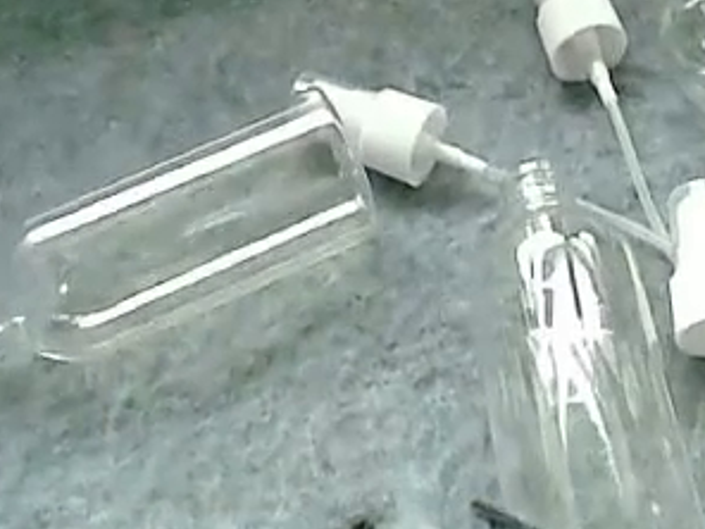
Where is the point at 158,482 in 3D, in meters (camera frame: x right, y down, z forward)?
(-0.048, 0.054, 0.270)

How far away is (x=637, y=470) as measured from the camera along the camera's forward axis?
22.7 cm

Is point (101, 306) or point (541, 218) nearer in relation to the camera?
point (541, 218)

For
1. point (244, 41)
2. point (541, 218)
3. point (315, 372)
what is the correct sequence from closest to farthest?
point (541, 218) < point (315, 372) < point (244, 41)

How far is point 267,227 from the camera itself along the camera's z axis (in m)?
0.305

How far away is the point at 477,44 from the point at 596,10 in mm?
42

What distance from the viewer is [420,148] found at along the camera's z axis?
292 mm

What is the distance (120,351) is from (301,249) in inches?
2.18

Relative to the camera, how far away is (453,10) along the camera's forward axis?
1.112 ft

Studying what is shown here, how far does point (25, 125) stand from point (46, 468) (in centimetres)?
11.6

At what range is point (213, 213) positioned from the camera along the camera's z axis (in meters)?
0.310

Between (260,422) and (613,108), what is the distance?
0.431ft

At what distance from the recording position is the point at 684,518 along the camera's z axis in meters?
0.234

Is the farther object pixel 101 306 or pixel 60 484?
pixel 101 306

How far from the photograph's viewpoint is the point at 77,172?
1.082 ft

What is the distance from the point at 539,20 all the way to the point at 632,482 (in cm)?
14.7

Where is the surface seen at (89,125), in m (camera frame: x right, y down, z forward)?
(-0.079, -0.041, 0.339)

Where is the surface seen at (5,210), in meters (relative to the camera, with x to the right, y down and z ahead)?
(-0.100, -0.015, 0.327)

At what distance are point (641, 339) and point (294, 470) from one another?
0.300 ft

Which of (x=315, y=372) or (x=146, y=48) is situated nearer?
(x=315, y=372)

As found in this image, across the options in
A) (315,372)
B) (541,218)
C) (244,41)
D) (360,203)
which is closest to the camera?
(541,218)

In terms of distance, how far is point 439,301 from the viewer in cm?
28.5

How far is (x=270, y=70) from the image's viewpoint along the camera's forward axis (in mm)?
338
